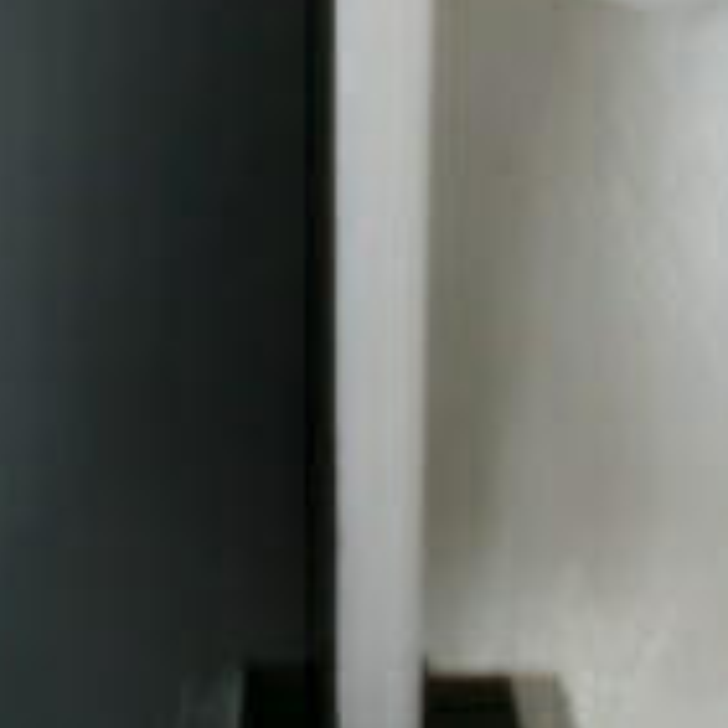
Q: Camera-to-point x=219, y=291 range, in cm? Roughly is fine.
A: 11
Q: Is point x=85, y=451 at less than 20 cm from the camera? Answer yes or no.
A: yes
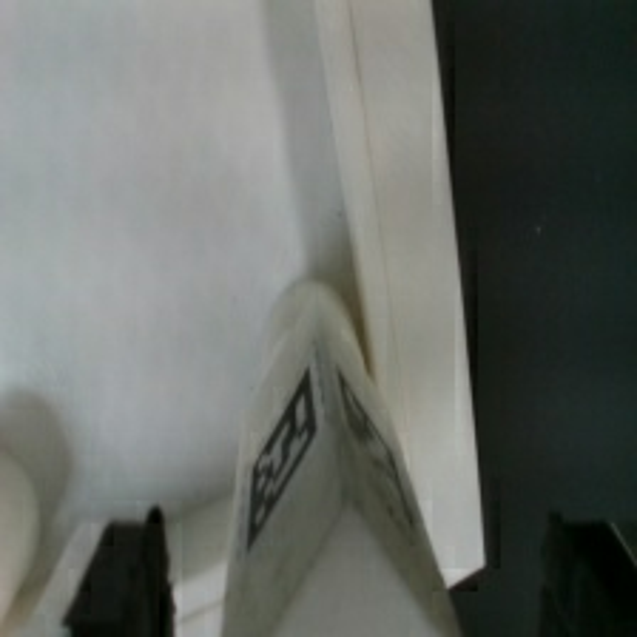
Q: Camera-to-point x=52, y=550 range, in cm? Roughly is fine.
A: 16
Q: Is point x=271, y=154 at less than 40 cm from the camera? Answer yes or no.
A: yes
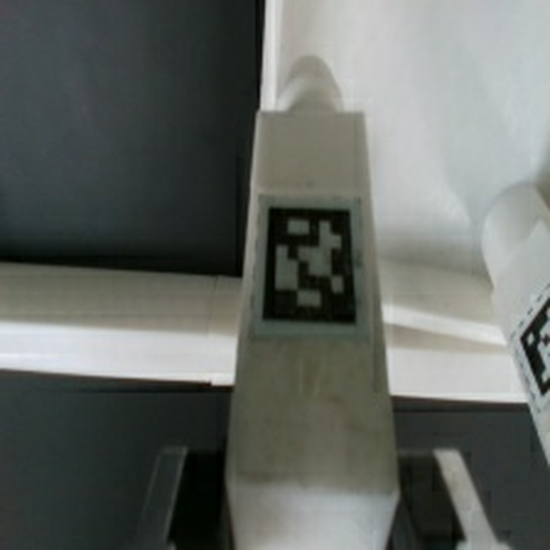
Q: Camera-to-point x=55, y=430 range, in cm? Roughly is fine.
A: 28
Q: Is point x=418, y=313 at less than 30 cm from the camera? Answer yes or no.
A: yes
